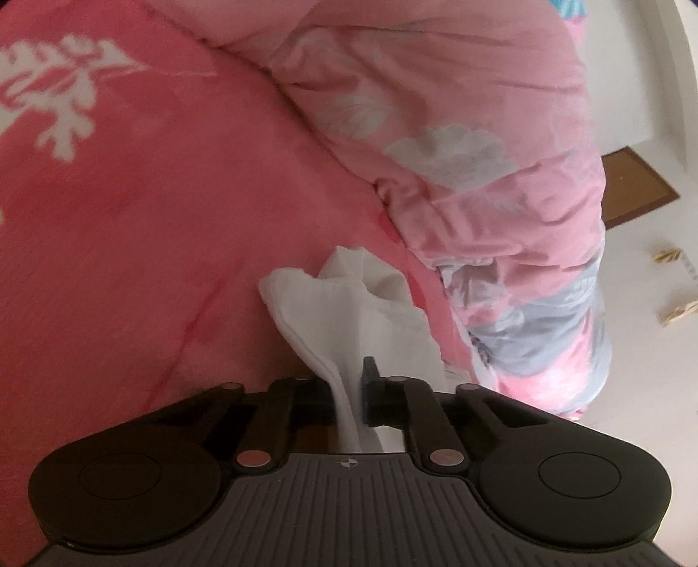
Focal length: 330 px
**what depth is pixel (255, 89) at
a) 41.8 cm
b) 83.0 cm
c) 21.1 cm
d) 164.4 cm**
c

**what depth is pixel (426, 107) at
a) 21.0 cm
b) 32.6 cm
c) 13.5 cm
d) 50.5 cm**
a

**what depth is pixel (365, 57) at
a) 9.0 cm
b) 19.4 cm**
b

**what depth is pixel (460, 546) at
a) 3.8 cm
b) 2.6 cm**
a

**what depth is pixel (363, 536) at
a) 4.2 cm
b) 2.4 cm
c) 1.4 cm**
a

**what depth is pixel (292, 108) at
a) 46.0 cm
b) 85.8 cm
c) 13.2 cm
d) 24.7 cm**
d

